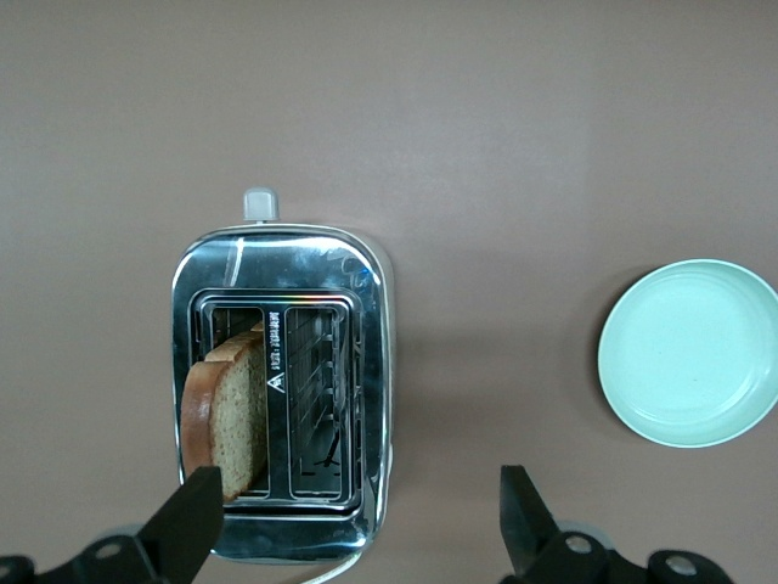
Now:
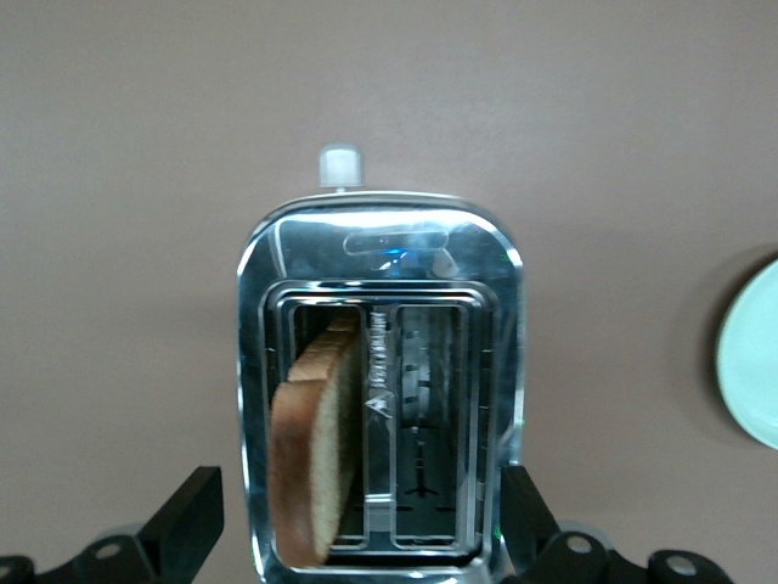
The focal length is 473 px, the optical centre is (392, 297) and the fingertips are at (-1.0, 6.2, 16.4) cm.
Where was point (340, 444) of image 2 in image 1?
[253, 417]
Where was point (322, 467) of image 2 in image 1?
[228, 426]
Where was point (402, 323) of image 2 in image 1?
[296, 321]
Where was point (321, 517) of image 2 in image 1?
[226, 465]
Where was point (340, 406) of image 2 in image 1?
[252, 387]
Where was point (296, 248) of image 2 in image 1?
[213, 265]
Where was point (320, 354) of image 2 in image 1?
[233, 345]
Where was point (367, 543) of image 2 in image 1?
[269, 494]
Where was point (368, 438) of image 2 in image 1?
[268, 409]
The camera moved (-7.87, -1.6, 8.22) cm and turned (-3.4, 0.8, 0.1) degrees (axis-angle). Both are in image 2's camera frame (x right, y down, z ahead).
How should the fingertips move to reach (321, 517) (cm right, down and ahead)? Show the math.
In image 1: (226, 465)
Lens distortion: small
Without the rotation = (226, 465) rotated by (3.4, -0.8, -0.1) degrees = (222, 435)
Parallax in x = 222 - 321 = -99 px
Pixels from centre = 222 - 392 = -170 px
Depth = (focal length * move right - pixels from centre * move ahead) / parallax = (473 * (-7.87) - (-170) * 8.22) / (-99) = (-3722.51 - (-1397.4)) / (-99) = -2325.11 / (-99) = 23.5 cm
Right of the camera = (x - centre x) * depth / focal length = (321 - 392) * 23.5 / 473 = -3.5 cm
Down from the camera = (y - centre y) * depth / focal length = (517 - 297) * 23.5 / 473 = 10.9 cm
From the fingertips = (right, down, depth) - fingertips = (-3.5, 10.9, 23.5) - (-1.0, 6.2, 16.4) = (-2.5, 4.7, 7.1) cm
Between the fingers? no
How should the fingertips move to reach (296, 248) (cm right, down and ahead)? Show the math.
In image 1: (213, 265)
Lens distortion: small
Without the rotation = (213, 265) rotated by (3.4, -0.8, -0.1) degrees = (204, 237)
Parallax in x = 204 - 296 = -92 px
Pixels from centre = 204 - 392 = -188 px
Depth = (focal length * move right - pixels from centre * move ahead) / parallax = (473 * (-7.87) - (-188) * 8.22) / (-92) = (-3722.51 - (-1545.36)) / (-92) = -2177.15 / (-92) = 23.7 cm
Right of the camera = (x - centre x) * depth / focal length = (296 - 392) * 23.7 / 473 = -4.8 cm
Down from the camera = (y - centre y) * depth / focal length = (248 - 297) * 23.7 / 473 = -2.5 cm
From the fingertips = (right, down, depth) - fingertips = (-4.8, -2.5, 23.7) - (-1.0, 6.2, 16.4) = (-3.8, -8.7, 7.3) cm
Between the fingers? no
